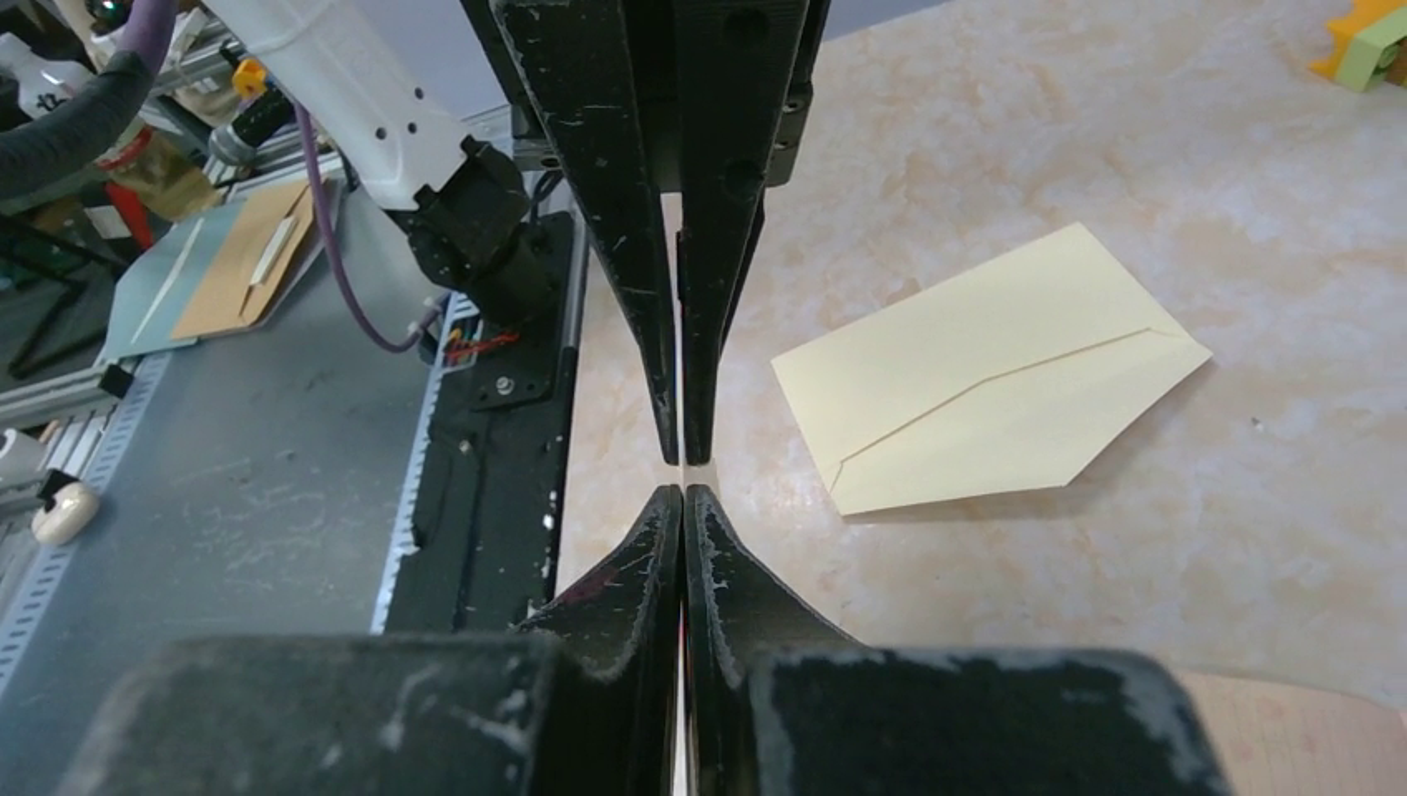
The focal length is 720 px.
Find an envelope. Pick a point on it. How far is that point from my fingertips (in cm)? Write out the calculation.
Where the fingertips would meet: pixel (684, 502), depth ≈ 14.9 cm
Envelope: pixel (959, 398), depth ≈ 42.4 cm
Ahead = object depth − fingertip depth = 42.4 − 14.9 = 27.5 cm
Right of the fingertips ≈ 15.5 cm
Down from the fingertips ≈ -2.3 cm
Distance = √(ahead² + right² + down²) = √(27.5² + 15.5² + (-2.3)²) = 31.7 cm
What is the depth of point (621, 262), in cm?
15.7
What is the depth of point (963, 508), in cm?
39.1
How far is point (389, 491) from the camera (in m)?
0.530
